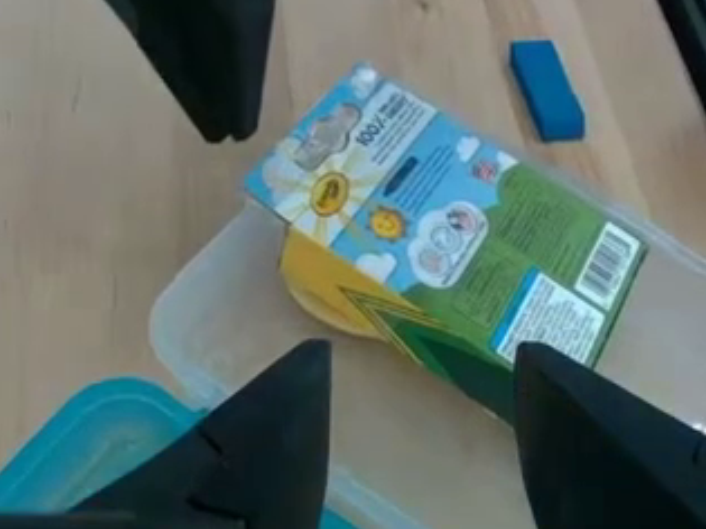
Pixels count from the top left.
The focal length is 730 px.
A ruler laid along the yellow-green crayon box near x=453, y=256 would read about 0.12 m.
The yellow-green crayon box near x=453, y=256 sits 0.22 m from the camera.
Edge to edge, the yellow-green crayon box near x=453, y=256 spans 0.08 m.
